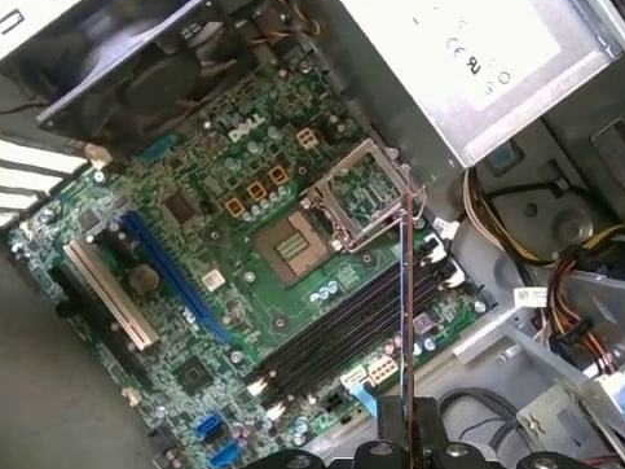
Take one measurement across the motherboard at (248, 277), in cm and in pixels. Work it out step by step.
True size ≈ 24.8 cm
Edges: (109, 374), (404, 170)
Apparent size = √((404 - 109)² + (374 - 170)²) = 359 px
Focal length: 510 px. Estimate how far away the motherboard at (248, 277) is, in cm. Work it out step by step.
Depth = focal length × true size / apparent size = 510 × 24.8 / 359 = 35.2 cm
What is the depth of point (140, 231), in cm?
34.2
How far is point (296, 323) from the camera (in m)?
0.355
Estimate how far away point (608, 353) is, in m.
0.349
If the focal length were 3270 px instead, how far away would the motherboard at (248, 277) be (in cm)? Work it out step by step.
Depth = focal length × true size / apparent size = 3270 × 24.8 / 359 = 225.9 cm
